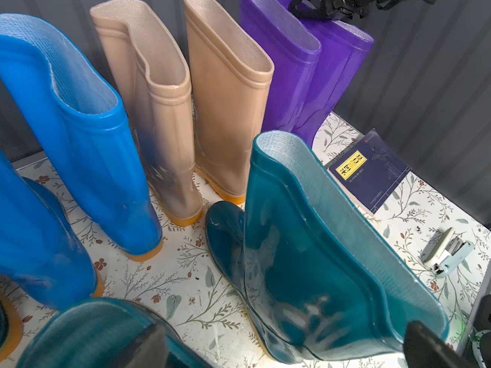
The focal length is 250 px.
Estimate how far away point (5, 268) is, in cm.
20.8
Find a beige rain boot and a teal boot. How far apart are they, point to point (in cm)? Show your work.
Beige rain boot: pixel (231, 65), depth ≈ 27.3 cm
Teal boot: pixel (332, 293), depth ≈ 17.8 cm
Offset across the image ≈ 21.3 cm
Depth offset = 27.3 - 17.8 = 9.5 cm
Straight-line distance = √(offset across the image² + depth offset²) = √(21.3² + 9.5²) = 23.3 cm
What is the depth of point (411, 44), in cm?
53.8
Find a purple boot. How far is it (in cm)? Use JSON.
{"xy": [274, 27], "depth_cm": 31.2}
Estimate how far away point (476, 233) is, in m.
0.543
